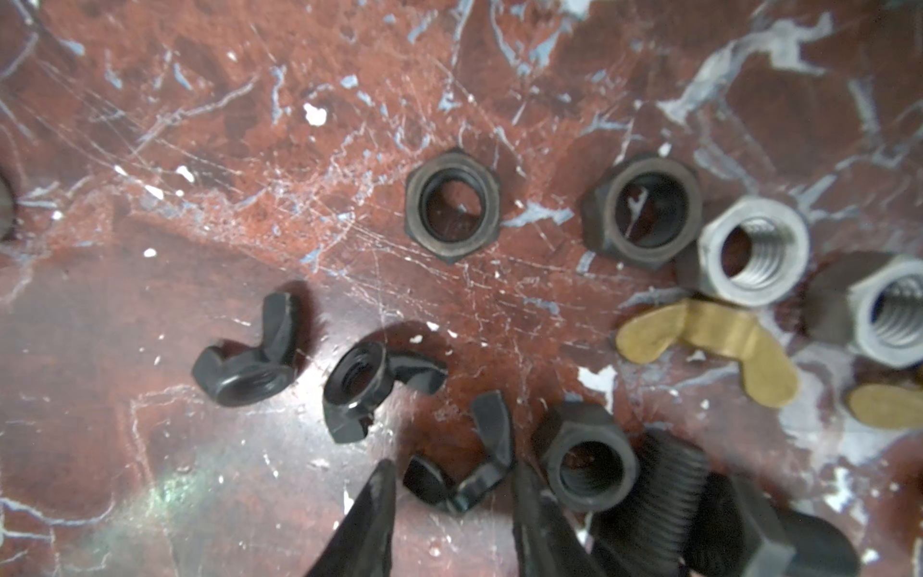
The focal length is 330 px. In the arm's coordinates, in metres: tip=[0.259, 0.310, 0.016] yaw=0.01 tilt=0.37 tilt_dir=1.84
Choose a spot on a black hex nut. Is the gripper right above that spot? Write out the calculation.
Black hex nut: at (587, 459)
Going straight down, the gripper lands at: (445, 477)
Error right in the image ≈ 0.042 m
Error up in the image ≈ 0.003 m
Image right, in the arm's axes = (cos(yaw), sin(yaw)) = (cos(0.01), sin(0.01)) = (1.000, 0.010)
Image up, in the arm's axes = (-sin(yaw), cos(yaw)) = (-0.010, 1.000)
Move = error right × image right + error up × image up = 0.042 × (1.000, 0.010) + 0.003 × (-0.010, 1.000) = (0.042, 0.003) m
Goal = tip + move = (0.259, 0.310) + (0.042, 0.003) = (0.301, 0.313) m
Distance to move = √(0.042² + 0.003²) = 0.042 m
Lined up (within 0.02 m)? 0.042 ≥ 0.02, so no
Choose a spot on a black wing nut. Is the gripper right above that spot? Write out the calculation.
Black wing nut: at (477, 488)
Going straight down, the gripper lands at: (445, 477)
Error right in the image ≈ 0.009 m
Error up in the image ≈ 0.002 m
Image right, in the arm's axes = (cos(yaw), sin(yaw)) = (cos(0.01), sin(0.01)) = (1.000, 0.010)
Image up, in the arm's axes = (-sin(yaw), cos(yaw)) = (-0.010, 1.000)
Move = error right × image right + error up × image up = 0.009 × (1.000, 0.010) + 0.002 × (-0.010, 1.000) = (0.009, 0.002) m
Goal = tip + move = (0.259, 0.310) + (0.009, 0.002) = (0.268, 0.312) m
Distance to move = √(0.009² + 0.002²) = 0.009 m
Lined up (within 0.02 m)? 0.009 < 0.02, so yes
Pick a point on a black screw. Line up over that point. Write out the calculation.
Black screw: at (664, 489)
Going straight down, the gripper lands at: (445, 477)
Error right in the image ≈ 0.057 m
Error up in the image ≈ 0.003 m
Image right, in the arm's axes = (cos(yaw), sin(yaw)) = (cos(0.01), sin(0.01)) = (1.000, 0.010)
Image up, in the arm's axes = (-sin(yaw), cos(yaw)) = (-0.010, 1.000)
Move = error right × image right + error up × image up = 0.057 × (1.000, 0.010) + 0.003 × (-0.010, 1.000) = (0.057, 0.004) m
Goal = tip + move = (0.259, 0.310) + (0.057, 0.004) = (0.316, 0.314) m
Distance to move = √(0.057² + 0.004²) = 0.057 m
Lined up already (within 0.02 m)? 0.057 ≥ 0.02, so no
